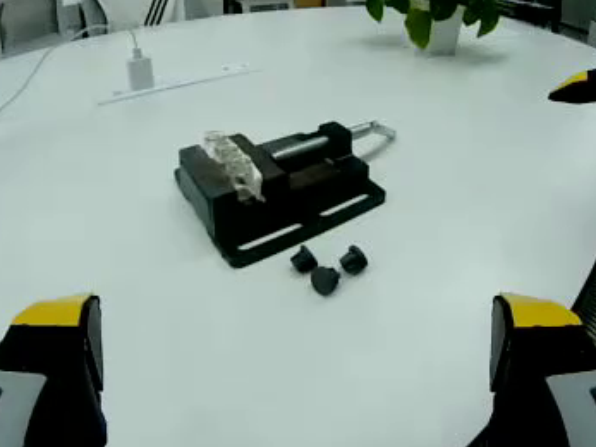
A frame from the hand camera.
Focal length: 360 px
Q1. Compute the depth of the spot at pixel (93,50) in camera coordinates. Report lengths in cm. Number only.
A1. 74.3

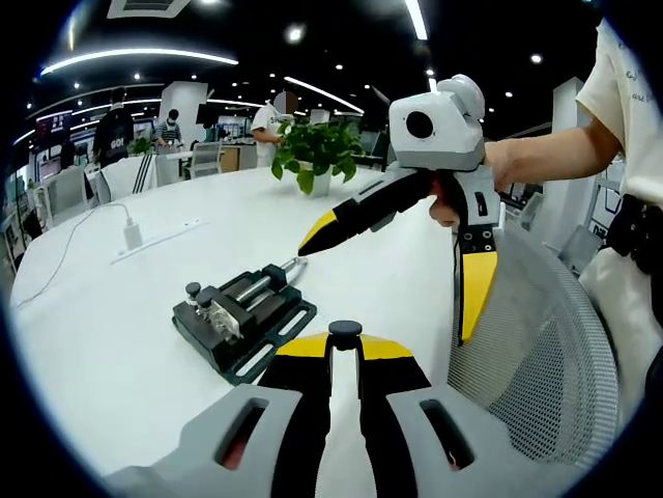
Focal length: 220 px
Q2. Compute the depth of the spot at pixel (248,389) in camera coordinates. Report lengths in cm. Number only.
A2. 5.7

